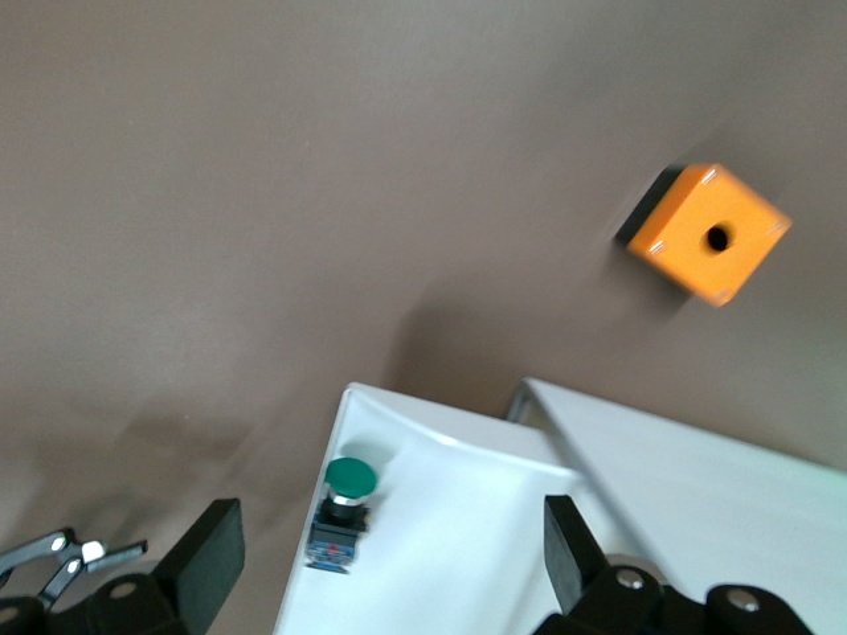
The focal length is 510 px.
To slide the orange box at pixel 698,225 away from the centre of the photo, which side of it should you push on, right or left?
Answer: left
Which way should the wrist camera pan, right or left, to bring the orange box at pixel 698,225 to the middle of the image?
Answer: right
